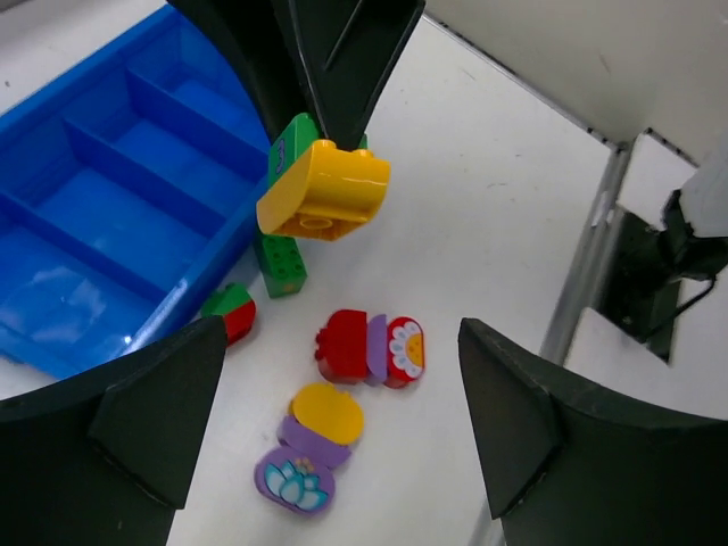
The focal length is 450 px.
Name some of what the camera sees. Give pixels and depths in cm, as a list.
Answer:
- metal rail (586, 267): 57.9 cm

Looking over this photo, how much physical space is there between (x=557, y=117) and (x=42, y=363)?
738 mm

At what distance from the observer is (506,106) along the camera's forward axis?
67.7cm

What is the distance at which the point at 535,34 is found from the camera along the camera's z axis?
2.414ft

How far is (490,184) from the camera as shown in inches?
23.32

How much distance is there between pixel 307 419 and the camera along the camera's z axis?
36.6 centimetres

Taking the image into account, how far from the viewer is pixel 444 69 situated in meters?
0.67

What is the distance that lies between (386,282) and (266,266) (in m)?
0.13

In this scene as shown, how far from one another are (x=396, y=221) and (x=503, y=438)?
43.0cm

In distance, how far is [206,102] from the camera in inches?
19.92

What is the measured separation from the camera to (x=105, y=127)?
1.452ft

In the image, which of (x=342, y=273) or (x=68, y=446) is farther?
(x=342, y=273)

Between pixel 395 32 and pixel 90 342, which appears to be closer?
pixel 395 32

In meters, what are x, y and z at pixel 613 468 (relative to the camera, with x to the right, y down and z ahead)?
(0.034, 0.025, 0.058)

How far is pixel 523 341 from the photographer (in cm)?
50.1

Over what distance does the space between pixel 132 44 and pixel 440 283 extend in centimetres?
39.8

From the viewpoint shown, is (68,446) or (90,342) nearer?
(68,446)

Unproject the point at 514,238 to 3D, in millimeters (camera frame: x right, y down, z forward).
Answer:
(202, -49, 565)
